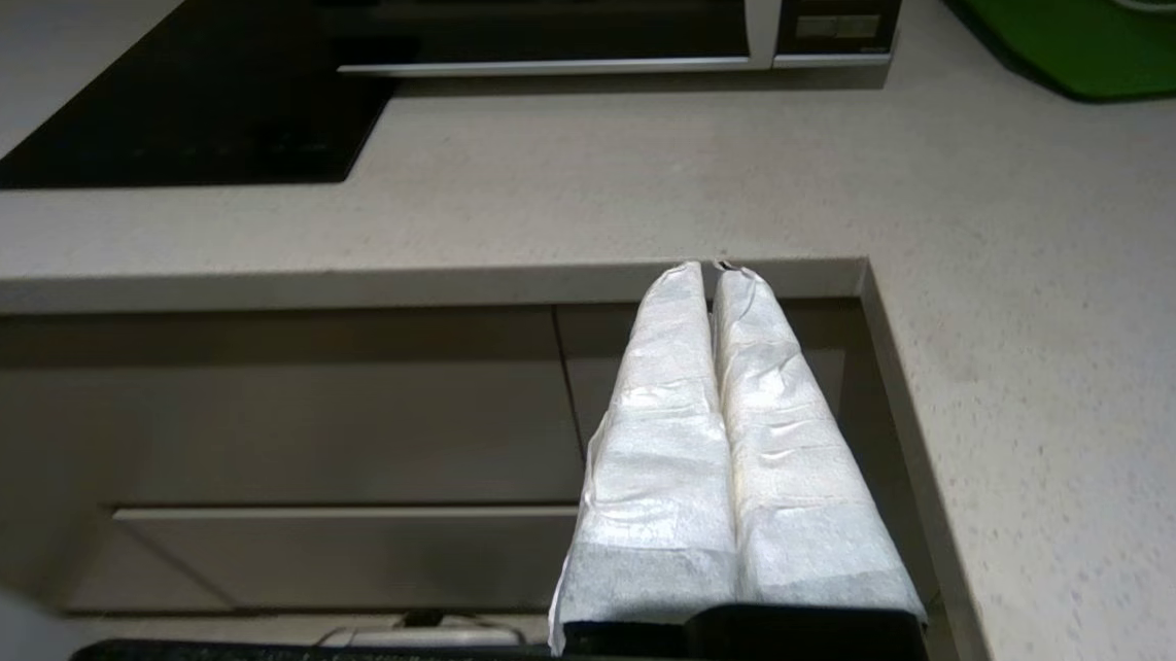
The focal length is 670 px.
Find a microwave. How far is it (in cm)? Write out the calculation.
Position in the image: (558, 7)
Endpoints: (317, 13), (897, 13)
Size in pixels = 897 − 317 = 580 px
Real size ≈ 47.4 cm
Depth = focal length × real size / size in pixels = 670 × 47.4 / 580 = 54.8 cm
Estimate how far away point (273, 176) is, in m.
0.53
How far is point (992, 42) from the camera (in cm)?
63.7
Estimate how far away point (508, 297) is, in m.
0.47
